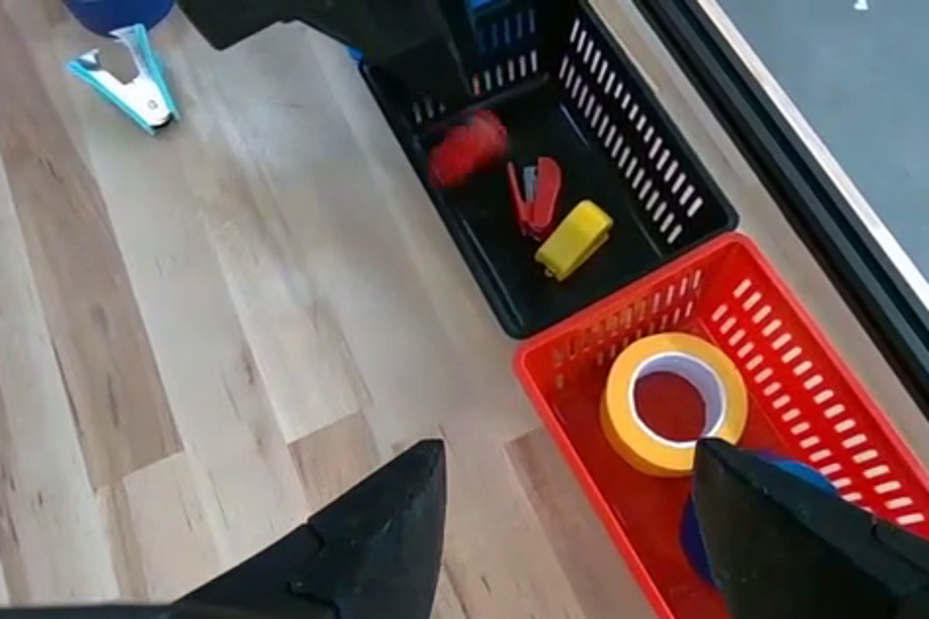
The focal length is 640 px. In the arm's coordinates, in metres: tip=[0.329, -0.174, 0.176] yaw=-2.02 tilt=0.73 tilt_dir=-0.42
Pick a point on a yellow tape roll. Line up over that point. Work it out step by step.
Yellow tape roll: pixel (678, 354)
Spot straight below the gripper: (552, 547)
Error right in the picture: about 0.057 m
Error up in the picture: about 0.080 m
Picture right, in the arm's axes = (cos(yaw), sin(yaw)) = (cos(-2.02), sin(-2.02)) = (-0.434, -0.901)
Picture up, in the arm's axes = (-sin(yaw), cos(yaw)) = (0.901, -0.434)
Move = error right * picture right + error up * picture up = 0.057 * (-0.434, -0.901) + 0.080 * (0.901, -0.434) = (0.047, -0.086) m
New position = tip + move = (0.329, -0.174) + (0.047, -0.086) = (0.376, -0.260) m
Distance to move = sqrt(0.047^2 + (-0.086)^2) = 0.098 m
Lined up before moving (within 0.02 m)? 0.098 >= 0.02, so no
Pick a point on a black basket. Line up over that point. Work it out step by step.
Black basket: pixel (556, 79)
Spot straight below the gripper: (552, 547)
Error right in the picture: about 0.007 m
Error up in the picture: about 0.243 m
Picture right, in the arm's axes = (cos(yaw), sin(yaw)) = (cos(-2.02), sin(-2.02)) = (-0.434, -0.901)
Picture up, in the arm's axes = (-sin(yaw), cos(yaw)) = (0.901, -0.434)
Move = error right * picture right + error up * picture up = 0.007 * (-0.434, -0.901) + 0.243 * (0.901, -0.434) = (0.216, -0.112) m
New position = tip + move = (0.329, -0.174) + (0.216, -0.112) = (0.545, -0.286) m
Distance to move = sqrt(0.216^2 + (-0.112)^2) = 0.243 m
Lined up before moving (within 0.02 m)? 0.243 >= 0.02, so no
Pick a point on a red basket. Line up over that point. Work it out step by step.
Red basket: pixel (717, 297)
Spot straight below the gripper: (552, 547)
Error right in the picture: about 0.079 m
Error up in the picture: about 0.109 m
Picture right, in the arm's axes = (cos(yaw), sin(yaw)) = (cos(-2.02), sin(-2.02)) = (-0.434, -0.901)
Picture up, in the arm's axes = (-sin(yaw), cos(yaw)) = (0.901, -0.434)
Move = error right * picture right + error up * picture up = 0.079 * (-0.434, -0.901) + 0.109 * (0.901, -0.434) = (0.064, -0.118) m
New position = tip + move = (0.329, -0.174) + (0.064, -0.118) = (0.393, -0.292) m
Distance to move = sqrt(0.064^2 + (-0.118)^2) = 0.134 m
Lined up before moving (within 0.02 m)? 0.134 >= 0.02, so no
